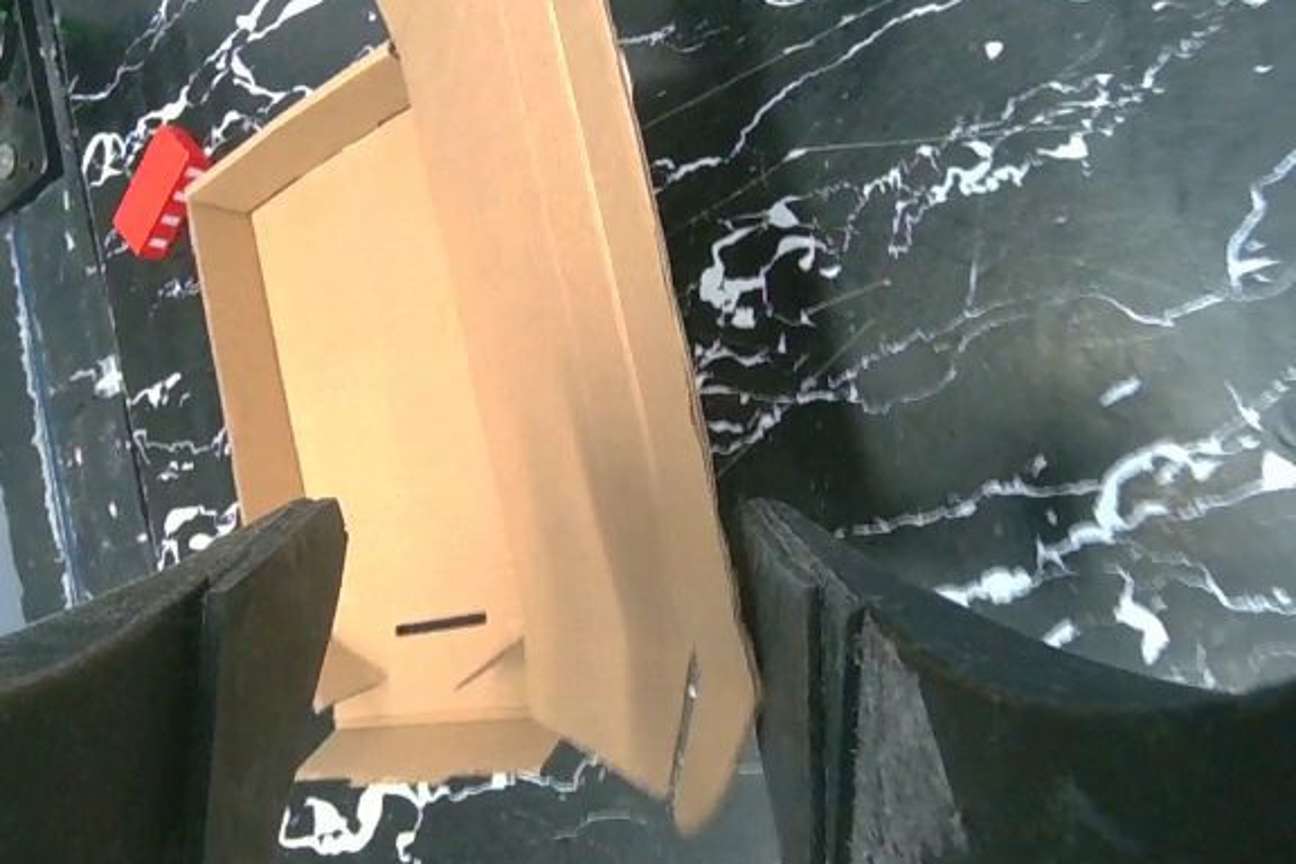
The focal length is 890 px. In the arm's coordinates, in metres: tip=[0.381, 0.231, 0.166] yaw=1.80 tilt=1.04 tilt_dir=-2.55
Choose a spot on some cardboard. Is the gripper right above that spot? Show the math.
Cardboard: at (347, 289)
Where the gripper would land: (785, 493)
Error right in the image ≈ -0.177 m
Error up in the image ≈ 0.080 m
Image right, in the arm's axes = (cos(yaw), sin(yaw)) = (cos(1.80), sin(1.80)) = (-0.227, 0.974)
Image up, in the arm's axes = (-sin(yaw), cos(yaw)) = (-0.974, -0.227)
Move = error right * image right + error up * image up = -0.177 * (-0.227, 0.974) + 0.080 * (-0.974, -0.227) = (-0.038, -0.191) m
New position = tip + move = (0.381, 0.231) + (-0.038, -0.191) = (0.343, 0.040) m
Length of the move = sqrt((-0.038)^2 + (-0.191)^2) = 0.195 m
Lined up (within 0.02 m)? 0.195 >= 0.02, so no
